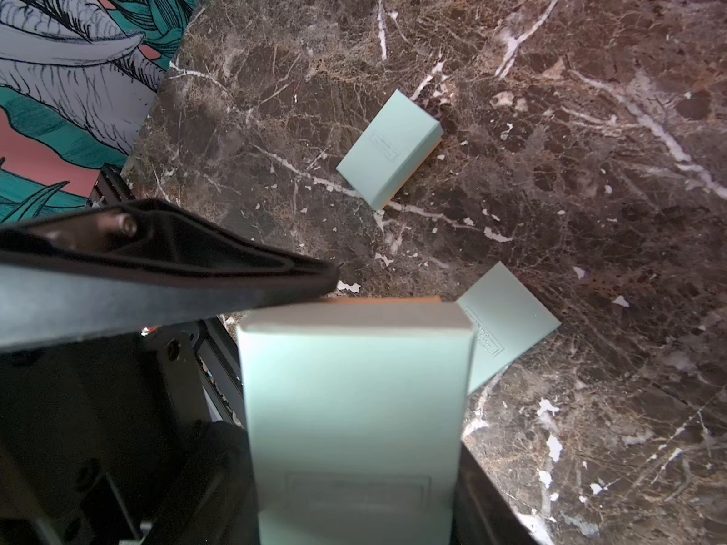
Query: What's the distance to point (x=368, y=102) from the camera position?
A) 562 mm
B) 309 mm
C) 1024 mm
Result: B
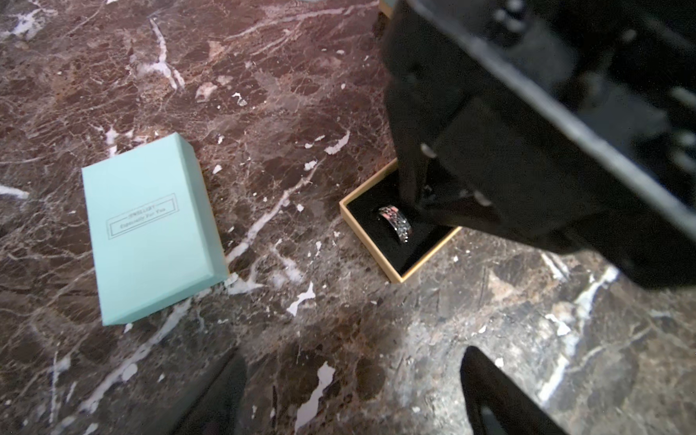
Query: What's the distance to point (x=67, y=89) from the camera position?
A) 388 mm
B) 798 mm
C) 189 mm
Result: C
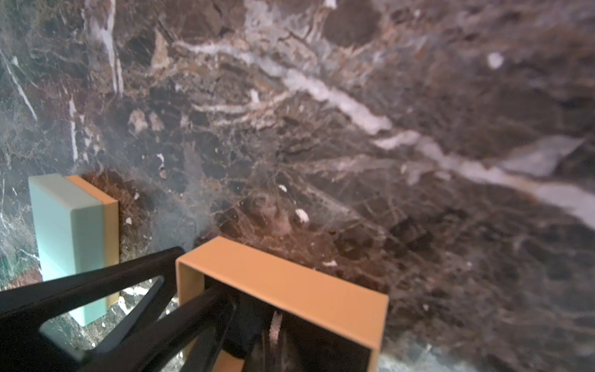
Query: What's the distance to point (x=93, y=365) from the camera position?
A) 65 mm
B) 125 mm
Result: A
